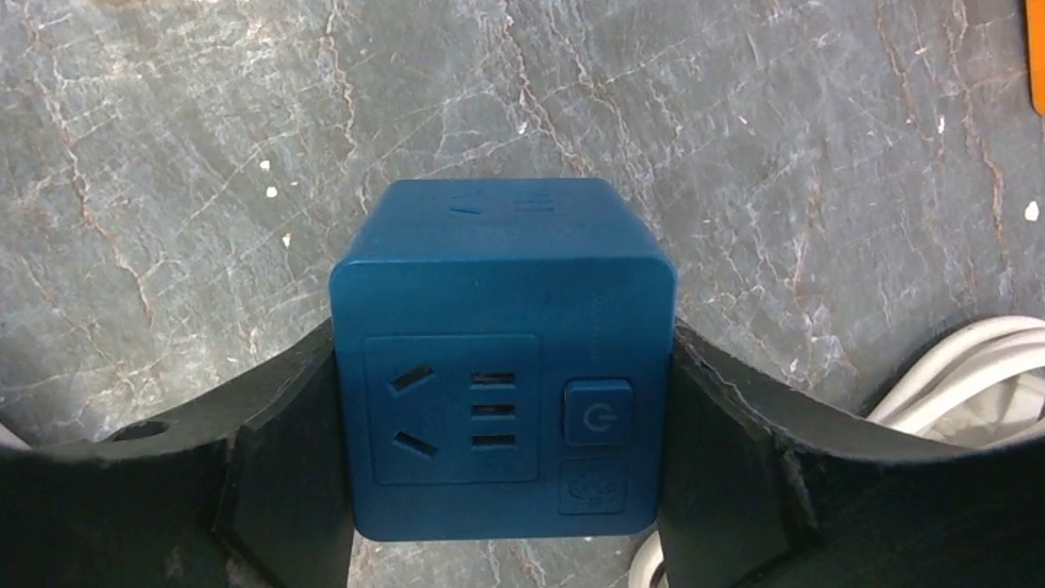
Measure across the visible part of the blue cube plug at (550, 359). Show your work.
Actual span ≈ 5.7 cm
Endpoints: (337, 359), (667, 359)
Apparent span = 667 - 337 = 330 px
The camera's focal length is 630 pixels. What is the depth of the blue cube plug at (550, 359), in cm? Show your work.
Depth = focal length · actual span / apparent span = 630 · 5.7 / 330 = 10.9 cm
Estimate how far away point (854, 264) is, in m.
0.22
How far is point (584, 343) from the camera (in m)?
0.11
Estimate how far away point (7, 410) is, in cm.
16.1
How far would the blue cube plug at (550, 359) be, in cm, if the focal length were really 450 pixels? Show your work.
Depth = focal length · actual span / apparent span = 450 · 5.7 / 330 = 7.8 cm
